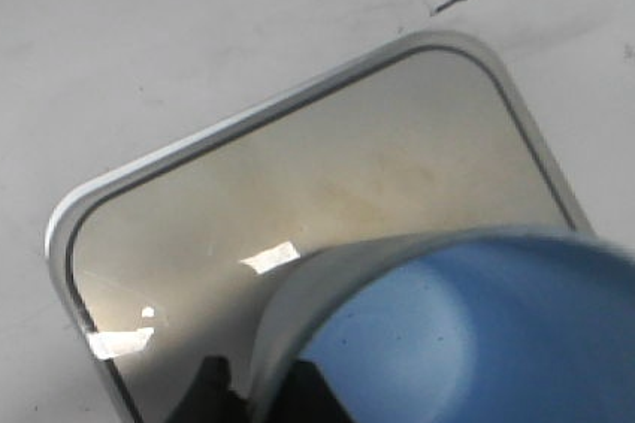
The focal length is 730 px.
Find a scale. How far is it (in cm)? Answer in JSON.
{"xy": [324, 175], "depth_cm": 20.1}
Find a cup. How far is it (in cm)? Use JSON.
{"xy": [519, 414], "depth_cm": 17.3}
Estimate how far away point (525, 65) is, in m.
0.254
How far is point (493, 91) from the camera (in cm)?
21.1
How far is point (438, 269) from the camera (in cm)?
18.6
